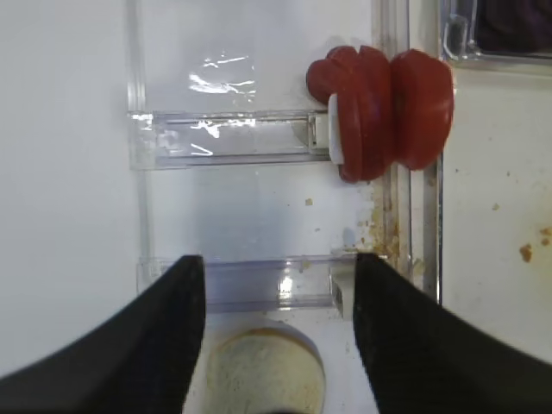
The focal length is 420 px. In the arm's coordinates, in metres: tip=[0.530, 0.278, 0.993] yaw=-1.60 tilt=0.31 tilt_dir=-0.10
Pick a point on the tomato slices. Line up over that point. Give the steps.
Tomato slices: pixel (384, 121)
Spot straight below the gripper: (270, 210)
Error right in the image ~ 0.062 m
Error up in the image ~ 0.056 m
Image right, in the arm's axes = (cos(yaw), sin(yaw)) = (cos(-1.60), sin(-1.60)) = (-0.029, -1.000)
Image up, in the arm's axes = (-sin(yaw), cos(yaw)) = (1.000, -0.029)
Move = error right * image right + error up * image up = 0.062 * (-0.029, -1.000) + 0.056 * (1.000, -0.029) = (0.054, -0.064) m
New position = tip + move = (0.530, 0.278) + (0.054, -0.064) = (0.584, 0.214) m
Distance to move = sqrt(0.054**2 + (-0.064)**2) = 0.084 m
Lined up before moving (within 0.02 m)? 0.084 >= 0.02, so no
